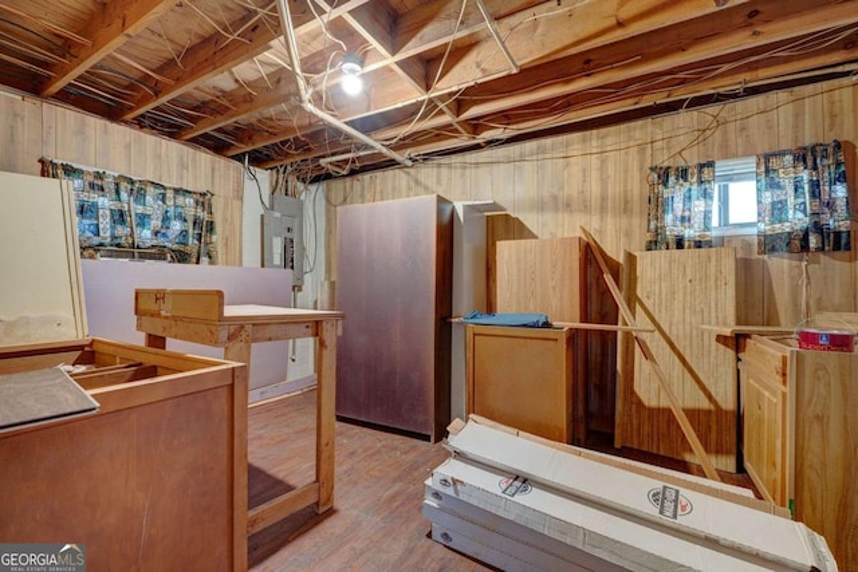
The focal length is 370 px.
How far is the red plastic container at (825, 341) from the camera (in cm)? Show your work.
Edges: (796, 338), (855, 342)
Actual size ≈ 25.4 cm
Apparent size = √((855 - 796)² + (342 - 338)²) = 59 px
Depth = focal length · actual size / apparent size = 370 · 25.4 / 59 = 159.3 cm
